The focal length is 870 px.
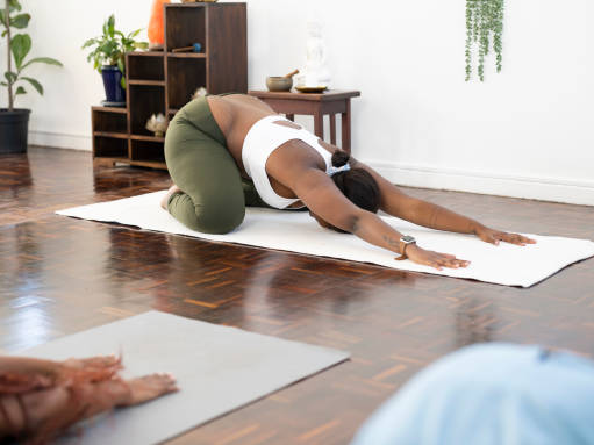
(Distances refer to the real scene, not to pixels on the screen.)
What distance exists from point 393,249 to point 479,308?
0.71 metres

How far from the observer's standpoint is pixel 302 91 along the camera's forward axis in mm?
5568

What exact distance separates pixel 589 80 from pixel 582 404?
174 inches

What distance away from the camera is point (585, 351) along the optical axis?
2.63 m

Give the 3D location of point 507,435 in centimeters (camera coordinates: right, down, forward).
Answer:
(22, 22, 92)

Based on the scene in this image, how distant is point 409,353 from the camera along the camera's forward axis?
259cm

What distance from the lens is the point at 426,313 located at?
3.01 metres

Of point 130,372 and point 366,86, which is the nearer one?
point 130,372

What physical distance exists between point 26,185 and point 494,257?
3312mm

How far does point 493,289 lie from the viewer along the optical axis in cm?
330

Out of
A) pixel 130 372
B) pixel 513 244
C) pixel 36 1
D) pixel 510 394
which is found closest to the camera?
pixel 510 394

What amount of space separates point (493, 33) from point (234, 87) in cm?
190

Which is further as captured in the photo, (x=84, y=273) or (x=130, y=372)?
(x=84, y=273)

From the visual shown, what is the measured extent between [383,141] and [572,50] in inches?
54.5

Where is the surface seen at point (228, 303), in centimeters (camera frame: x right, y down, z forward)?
(-24, 29, 309)

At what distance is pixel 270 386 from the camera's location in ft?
7.49

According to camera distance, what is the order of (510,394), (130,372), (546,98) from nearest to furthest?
(510,394)
(130,372)
(546,98)

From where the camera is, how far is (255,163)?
4243mm

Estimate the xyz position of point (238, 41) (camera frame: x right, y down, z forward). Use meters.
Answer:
(-0.42, -1.30, 6.23)

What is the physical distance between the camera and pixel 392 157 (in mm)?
5884

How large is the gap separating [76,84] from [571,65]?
4.33 meters

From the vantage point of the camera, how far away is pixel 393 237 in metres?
3.71

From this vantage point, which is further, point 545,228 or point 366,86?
point 366,86
